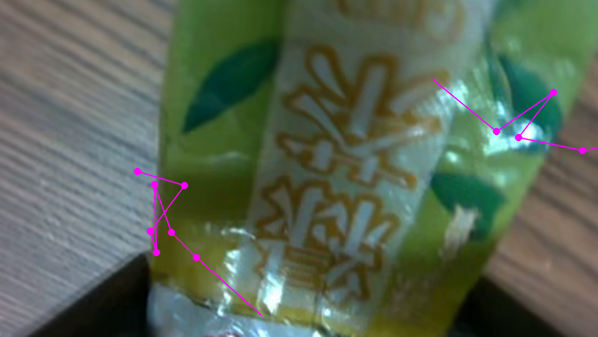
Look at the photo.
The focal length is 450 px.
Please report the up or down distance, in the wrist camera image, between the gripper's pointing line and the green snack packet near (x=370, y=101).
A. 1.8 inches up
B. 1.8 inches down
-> A. 1.8 inches up
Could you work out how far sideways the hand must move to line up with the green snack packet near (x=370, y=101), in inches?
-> 0.4 inches to the right.
